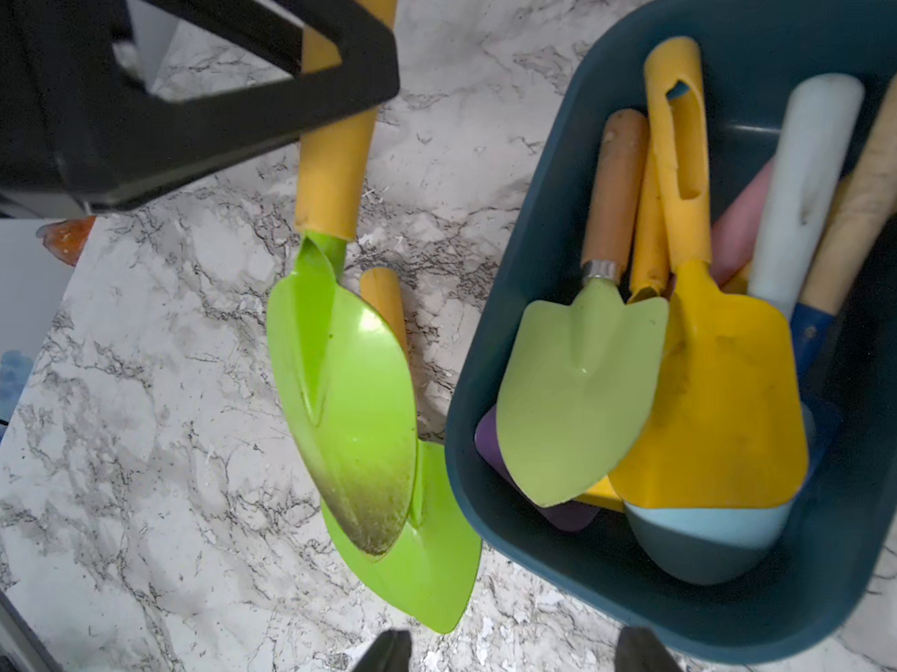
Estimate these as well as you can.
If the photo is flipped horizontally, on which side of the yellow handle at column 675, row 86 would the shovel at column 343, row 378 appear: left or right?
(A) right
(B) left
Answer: A
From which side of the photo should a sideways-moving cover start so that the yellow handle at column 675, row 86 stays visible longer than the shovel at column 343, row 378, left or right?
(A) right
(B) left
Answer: B
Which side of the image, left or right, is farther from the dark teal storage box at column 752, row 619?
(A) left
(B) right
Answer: A
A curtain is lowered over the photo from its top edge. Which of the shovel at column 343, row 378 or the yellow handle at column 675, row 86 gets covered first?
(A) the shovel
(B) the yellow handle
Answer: B
